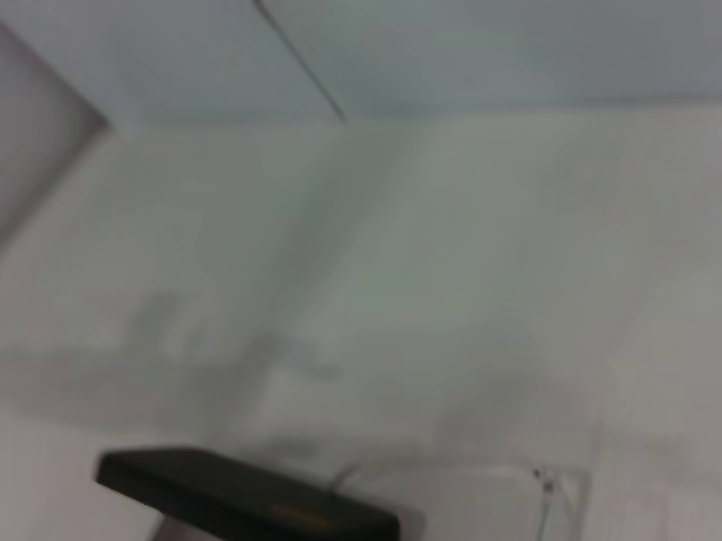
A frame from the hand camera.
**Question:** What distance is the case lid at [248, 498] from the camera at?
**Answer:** Approx. 32.2 cm

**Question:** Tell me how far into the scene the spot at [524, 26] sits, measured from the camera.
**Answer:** Approx. 41.6 cm

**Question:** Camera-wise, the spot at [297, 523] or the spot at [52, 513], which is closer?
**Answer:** The spot at [297, 523]

